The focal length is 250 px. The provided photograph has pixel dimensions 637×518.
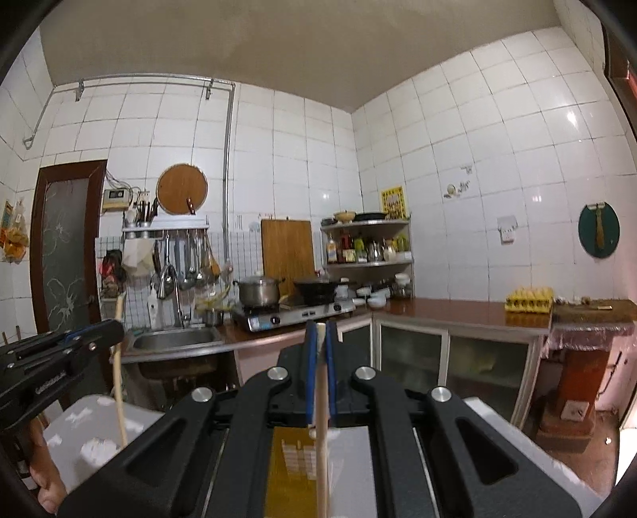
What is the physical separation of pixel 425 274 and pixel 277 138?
1657 millimetres

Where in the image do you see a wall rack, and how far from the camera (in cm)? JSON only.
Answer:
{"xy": [174, 224], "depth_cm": 133.3}

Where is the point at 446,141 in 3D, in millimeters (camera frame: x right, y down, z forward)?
(986, -935, 1556)

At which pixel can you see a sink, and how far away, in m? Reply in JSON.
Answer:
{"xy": [175, 339], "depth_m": 1.062}

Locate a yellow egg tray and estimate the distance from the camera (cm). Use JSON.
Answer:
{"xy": [528, 299], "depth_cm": 95.2}

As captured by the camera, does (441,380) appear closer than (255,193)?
Yes

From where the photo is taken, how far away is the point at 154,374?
2.885 feet

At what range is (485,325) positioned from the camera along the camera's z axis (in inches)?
37.29

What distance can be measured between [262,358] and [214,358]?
244 millimetres

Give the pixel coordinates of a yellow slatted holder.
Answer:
(291, 470)

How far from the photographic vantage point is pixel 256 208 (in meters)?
1.746

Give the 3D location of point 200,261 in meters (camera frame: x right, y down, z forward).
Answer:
(-0.774, -0.001, 1.461)

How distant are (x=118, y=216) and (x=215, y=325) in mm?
968

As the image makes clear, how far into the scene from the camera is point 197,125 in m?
1.469

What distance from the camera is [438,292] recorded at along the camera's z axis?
5.721ft

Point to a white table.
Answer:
(88, 422)

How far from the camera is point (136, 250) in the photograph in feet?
3.672

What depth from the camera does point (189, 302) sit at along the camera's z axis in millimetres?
1393

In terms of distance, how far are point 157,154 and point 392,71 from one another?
2030 mm

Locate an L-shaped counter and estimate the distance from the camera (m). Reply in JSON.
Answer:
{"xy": [458, 315], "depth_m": 1.209}

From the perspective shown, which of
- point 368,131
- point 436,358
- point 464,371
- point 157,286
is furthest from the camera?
point 368,131

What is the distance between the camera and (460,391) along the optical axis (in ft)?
3.463

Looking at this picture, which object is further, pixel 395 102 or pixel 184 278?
pixel 395 102
